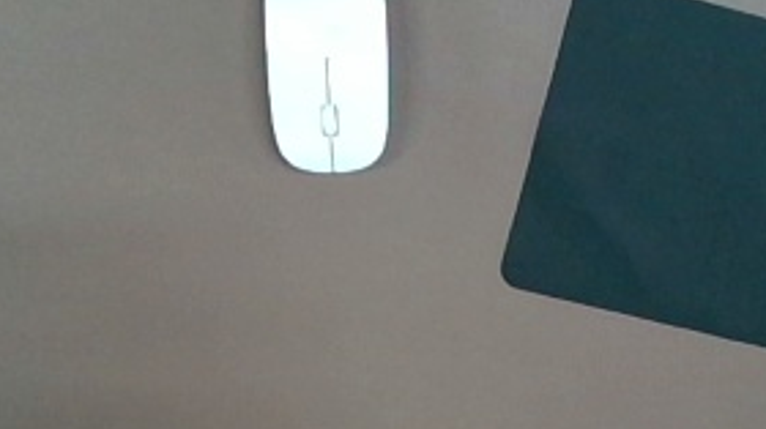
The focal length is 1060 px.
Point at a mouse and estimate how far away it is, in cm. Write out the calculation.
Pixel: (329, 72)
Endpoints: (268, 56), (388, 52)
Apparent span = sqrt((388 - 268)^2 + (56 - 52)^2) = 120 px
Real span: about 5.9 cm
Depth = focal length * real span / apparent span = 1060 * 5.9 / 120 = 52.1 cm
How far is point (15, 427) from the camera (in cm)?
57.3
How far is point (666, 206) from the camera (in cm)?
55.2
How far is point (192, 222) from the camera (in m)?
0.547
